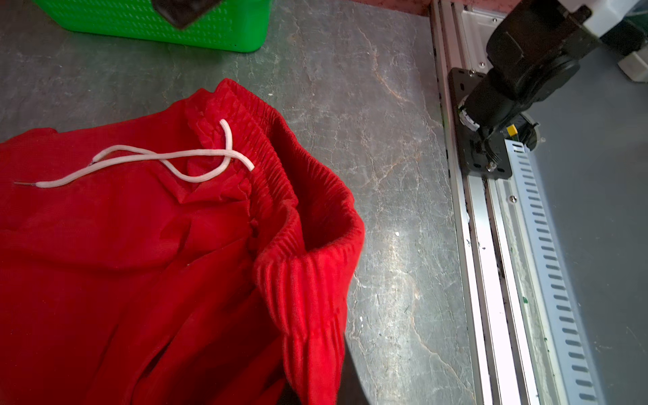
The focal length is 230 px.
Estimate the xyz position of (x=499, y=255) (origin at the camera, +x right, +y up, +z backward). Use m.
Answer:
(0.224, -0.065, -0.287)

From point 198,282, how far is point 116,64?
0.348 metres

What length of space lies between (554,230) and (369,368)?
0.979 ft

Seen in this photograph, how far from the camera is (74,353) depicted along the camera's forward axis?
0.579ft

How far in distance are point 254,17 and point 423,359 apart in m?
0.446

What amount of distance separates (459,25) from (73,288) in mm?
696

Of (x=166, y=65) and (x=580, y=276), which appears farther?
(x=166, y=65)

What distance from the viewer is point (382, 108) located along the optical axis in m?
0.359

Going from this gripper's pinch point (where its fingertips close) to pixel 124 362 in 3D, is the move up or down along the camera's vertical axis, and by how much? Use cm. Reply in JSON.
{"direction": "down", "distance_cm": 5.6}

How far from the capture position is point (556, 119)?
38.8 centimetres

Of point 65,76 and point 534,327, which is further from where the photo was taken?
point 65,76

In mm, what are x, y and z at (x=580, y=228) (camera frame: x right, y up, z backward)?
(351, -36, -308)

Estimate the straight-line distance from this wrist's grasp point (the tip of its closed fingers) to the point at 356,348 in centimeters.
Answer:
16.4

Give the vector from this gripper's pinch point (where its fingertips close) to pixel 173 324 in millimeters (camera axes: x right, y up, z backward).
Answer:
(-113, -38, -80)

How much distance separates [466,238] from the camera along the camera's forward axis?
28.8cm

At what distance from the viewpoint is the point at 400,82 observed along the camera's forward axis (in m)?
0.387

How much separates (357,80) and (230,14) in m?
0.202

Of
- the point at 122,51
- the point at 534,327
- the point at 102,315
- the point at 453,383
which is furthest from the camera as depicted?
the point at 122,51

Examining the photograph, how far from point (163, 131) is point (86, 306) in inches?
6.79

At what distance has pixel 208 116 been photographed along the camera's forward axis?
8.54 inches

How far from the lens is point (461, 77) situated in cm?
39.0

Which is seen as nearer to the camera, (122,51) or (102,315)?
(102,315)

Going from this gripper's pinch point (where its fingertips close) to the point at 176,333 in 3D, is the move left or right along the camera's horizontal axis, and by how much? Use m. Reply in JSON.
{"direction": "left", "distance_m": 0.109}

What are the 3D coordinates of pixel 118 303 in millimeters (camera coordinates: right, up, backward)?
(-172, -81, -193)

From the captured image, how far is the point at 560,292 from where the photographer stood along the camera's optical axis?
0.889 feet

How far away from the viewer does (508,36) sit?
0.252 meters

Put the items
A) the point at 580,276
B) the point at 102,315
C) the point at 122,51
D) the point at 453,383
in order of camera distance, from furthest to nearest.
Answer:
the point at 122,51
the point at 580,276
the point at 453,383
the point at 102,315
